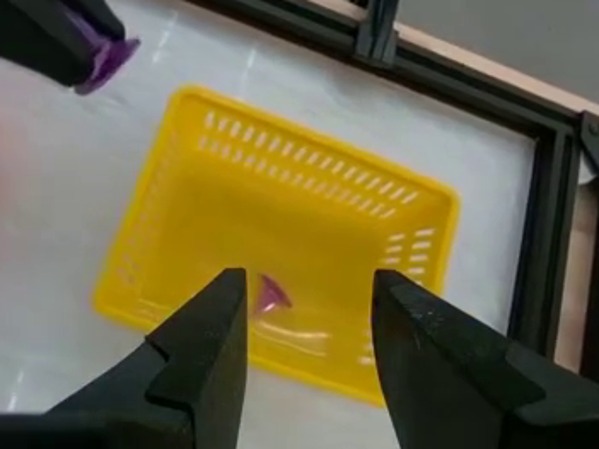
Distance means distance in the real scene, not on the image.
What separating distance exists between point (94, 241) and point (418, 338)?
241mm

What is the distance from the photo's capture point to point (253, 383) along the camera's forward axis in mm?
299

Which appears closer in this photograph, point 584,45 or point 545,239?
point 545,239

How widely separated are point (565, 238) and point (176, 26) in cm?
26.9

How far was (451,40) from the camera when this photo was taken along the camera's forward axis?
1434mm

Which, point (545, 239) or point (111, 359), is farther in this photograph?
point (545, 239)

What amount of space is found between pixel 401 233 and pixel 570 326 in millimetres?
131

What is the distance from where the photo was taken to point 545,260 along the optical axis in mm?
345

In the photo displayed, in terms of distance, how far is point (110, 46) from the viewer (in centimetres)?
12.7

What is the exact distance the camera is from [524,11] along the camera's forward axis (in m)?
1.526

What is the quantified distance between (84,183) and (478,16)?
4.665ft

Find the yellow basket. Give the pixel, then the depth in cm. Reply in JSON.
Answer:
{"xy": [273, 246], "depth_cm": 31.3}

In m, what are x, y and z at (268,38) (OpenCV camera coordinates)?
(-0.019, -0.115, 0.341)

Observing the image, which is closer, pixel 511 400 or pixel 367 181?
pixel 511 400

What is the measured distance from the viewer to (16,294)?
0.901 feet

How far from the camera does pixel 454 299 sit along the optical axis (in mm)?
341

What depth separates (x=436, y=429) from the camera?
0.080 meters

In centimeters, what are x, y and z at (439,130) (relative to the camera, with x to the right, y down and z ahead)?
(8.9, -6.0, 36.1)
